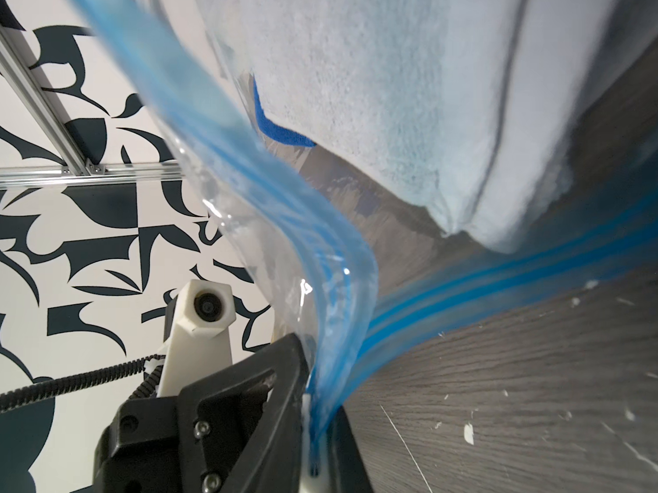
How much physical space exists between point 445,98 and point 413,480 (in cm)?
24.1

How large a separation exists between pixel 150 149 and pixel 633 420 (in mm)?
885

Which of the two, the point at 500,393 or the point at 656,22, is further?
the point at 500,393

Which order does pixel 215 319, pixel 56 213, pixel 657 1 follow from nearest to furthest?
pixel 657 1
pixel 215 319
pixel 56 213

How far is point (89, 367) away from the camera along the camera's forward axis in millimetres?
585

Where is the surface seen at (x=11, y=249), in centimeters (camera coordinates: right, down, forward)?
(-70.3, 0.6, 62.0)

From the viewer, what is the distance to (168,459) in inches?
4.91

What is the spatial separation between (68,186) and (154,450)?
84.6cm

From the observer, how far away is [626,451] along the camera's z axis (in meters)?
0.095

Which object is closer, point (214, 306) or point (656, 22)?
point (656, 22)

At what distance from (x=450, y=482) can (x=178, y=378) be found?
17.0 cm

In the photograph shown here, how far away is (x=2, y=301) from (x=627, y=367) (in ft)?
2.999

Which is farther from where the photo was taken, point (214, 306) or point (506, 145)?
point (214, 306)

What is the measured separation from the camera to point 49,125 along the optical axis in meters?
0.578

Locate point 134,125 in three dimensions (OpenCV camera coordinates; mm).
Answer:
(-448, -261, 663)

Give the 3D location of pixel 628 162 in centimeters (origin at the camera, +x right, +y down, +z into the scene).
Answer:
(8.1, -2.1, 8.3)

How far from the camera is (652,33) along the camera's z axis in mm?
75

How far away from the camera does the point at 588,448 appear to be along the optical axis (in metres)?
0.105

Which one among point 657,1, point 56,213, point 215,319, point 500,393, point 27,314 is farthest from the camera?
point 56,213

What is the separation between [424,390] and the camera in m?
0.190

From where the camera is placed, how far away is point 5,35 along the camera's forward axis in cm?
45.2

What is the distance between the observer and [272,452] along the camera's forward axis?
0.227 feet

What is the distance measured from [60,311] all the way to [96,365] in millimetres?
139
